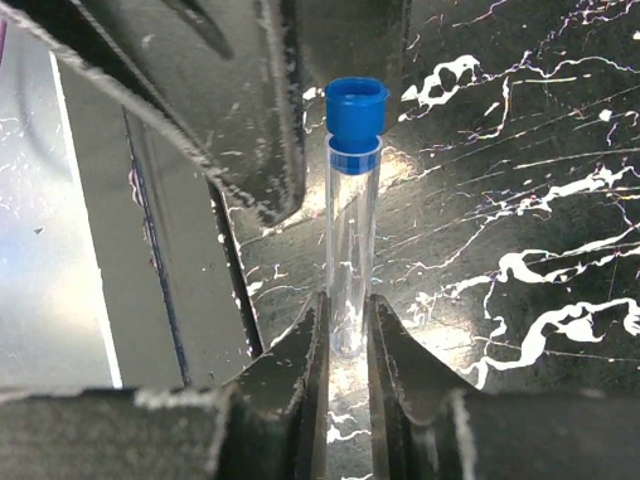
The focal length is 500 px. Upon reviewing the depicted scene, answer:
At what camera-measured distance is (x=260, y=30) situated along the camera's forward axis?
0.077m

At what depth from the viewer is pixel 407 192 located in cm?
31.8

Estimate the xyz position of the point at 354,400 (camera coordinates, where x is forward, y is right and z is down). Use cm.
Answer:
(31.9, 2.3, 10.4)

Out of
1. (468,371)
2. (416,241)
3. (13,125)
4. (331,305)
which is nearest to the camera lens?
(331,305)

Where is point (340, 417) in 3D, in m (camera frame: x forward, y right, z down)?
(0.322, 0.014, 0.116)

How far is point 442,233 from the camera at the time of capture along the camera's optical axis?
12.03 inches

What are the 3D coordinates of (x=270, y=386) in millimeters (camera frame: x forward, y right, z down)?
(81, -8, 24)

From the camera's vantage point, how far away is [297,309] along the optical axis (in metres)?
0.342

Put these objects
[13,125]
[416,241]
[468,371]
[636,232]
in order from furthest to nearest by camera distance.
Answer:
[13,125] > [416,241] > [468,371] > [636,232]

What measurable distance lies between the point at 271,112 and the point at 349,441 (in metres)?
0.279

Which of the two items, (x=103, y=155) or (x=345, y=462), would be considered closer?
(x=345, y=462)

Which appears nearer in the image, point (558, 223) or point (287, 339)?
point (287, 339)

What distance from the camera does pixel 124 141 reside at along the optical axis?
418 mm

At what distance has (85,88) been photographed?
0.444m

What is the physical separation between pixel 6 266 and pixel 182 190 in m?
0.200

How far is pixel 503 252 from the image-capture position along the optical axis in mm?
289

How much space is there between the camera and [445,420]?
4.1 centimetres

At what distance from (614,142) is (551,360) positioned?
0.427 feet

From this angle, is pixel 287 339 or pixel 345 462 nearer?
pixel 287 339

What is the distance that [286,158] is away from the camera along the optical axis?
91 millimetres

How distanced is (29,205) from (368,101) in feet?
1.475

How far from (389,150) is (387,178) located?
0.019 m
